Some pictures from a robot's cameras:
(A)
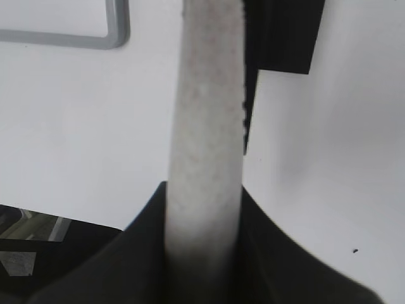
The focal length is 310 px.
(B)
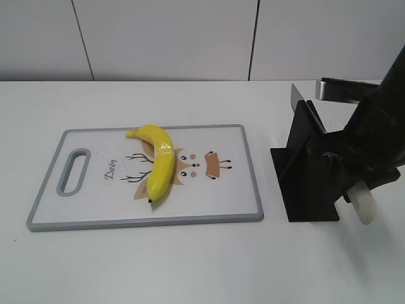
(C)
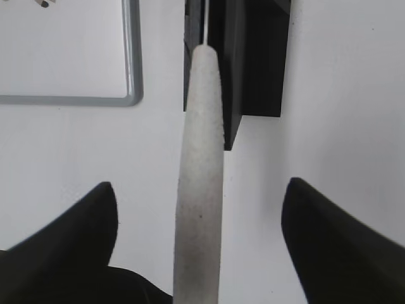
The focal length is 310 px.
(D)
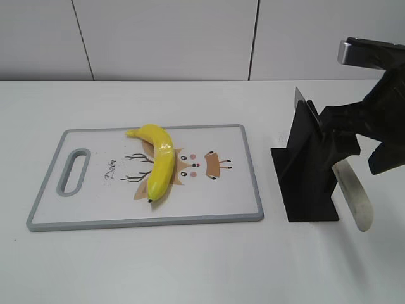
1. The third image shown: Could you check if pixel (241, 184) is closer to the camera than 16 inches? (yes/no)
Yes.
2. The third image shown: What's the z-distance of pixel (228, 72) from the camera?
Approx. 5.1 inches.
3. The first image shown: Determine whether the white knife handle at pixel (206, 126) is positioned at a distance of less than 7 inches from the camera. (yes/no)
Yes.
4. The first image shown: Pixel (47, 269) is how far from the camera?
Approx. 20.5 inches.
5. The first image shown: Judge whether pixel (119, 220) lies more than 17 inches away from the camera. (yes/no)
No.
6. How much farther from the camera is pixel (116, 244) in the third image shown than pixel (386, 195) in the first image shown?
3.3 inches.
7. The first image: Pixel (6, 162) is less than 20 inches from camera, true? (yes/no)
Yes.
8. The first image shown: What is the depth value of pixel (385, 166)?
Approx. 8.3 inches.
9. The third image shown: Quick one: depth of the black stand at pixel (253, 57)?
Approx. 9.3 inches.
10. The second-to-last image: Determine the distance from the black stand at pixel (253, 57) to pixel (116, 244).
Approx. 8.5 inches.
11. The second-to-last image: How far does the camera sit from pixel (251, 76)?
Approx. 9.5 inches.
